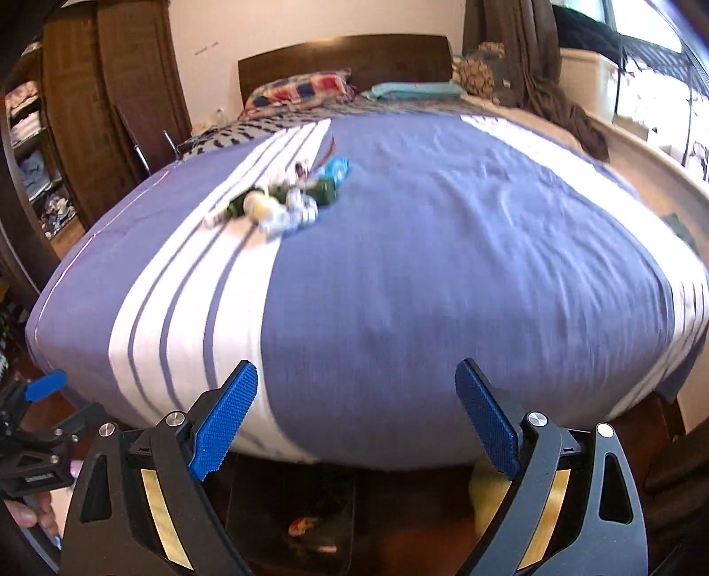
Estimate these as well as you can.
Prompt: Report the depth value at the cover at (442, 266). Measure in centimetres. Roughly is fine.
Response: 21

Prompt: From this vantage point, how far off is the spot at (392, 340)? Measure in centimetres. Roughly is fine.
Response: 18

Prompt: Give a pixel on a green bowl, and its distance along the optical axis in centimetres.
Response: Not found.

